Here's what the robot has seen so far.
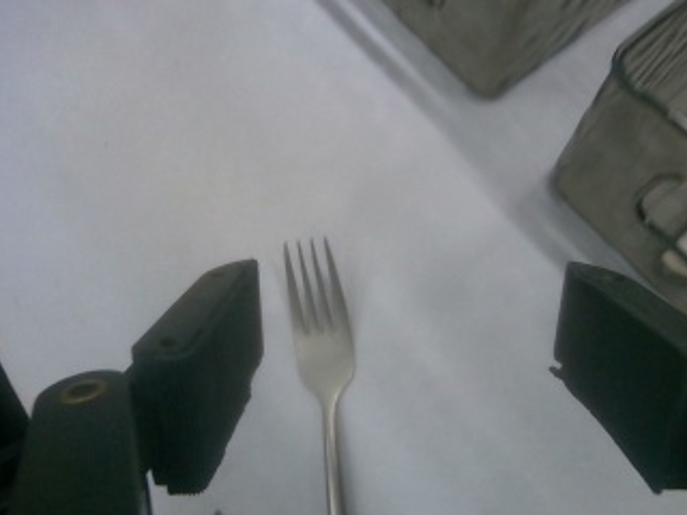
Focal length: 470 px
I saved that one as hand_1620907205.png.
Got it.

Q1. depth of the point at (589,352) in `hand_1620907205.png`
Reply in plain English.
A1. It's 8.7 cm away.

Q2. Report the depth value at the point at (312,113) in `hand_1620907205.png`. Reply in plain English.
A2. Around 22.8 cm.

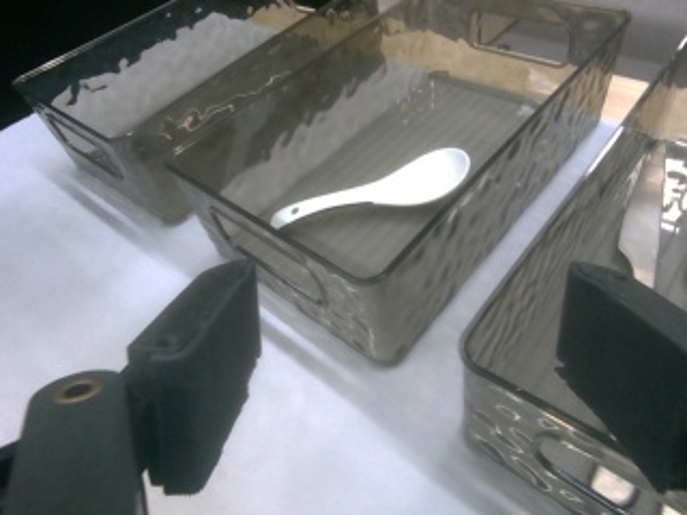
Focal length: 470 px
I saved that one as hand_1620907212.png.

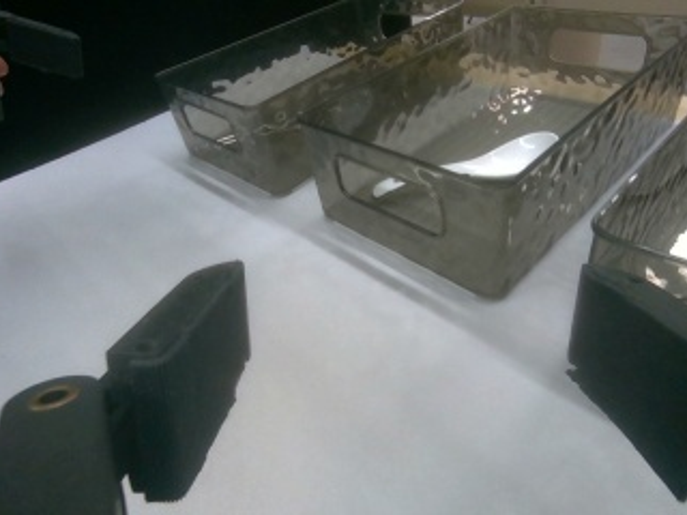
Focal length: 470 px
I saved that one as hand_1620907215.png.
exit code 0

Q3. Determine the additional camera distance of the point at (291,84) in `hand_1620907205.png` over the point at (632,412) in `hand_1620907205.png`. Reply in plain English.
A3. Just about 15.8 cm.

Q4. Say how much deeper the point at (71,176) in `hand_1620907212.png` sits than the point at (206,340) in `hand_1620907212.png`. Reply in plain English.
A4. by 32.6 cm

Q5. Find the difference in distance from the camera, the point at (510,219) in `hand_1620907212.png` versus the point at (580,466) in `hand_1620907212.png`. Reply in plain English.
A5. My estimate is 11.7 cm.

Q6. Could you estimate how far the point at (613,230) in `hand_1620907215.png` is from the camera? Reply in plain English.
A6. Maybe 19.7 cm.

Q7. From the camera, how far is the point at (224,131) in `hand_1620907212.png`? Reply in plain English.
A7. Around 27.7 cm.

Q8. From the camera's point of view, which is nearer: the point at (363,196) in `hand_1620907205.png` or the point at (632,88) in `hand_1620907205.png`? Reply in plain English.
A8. The point at (632,88) in `hand_1620907205.png`, it seems.

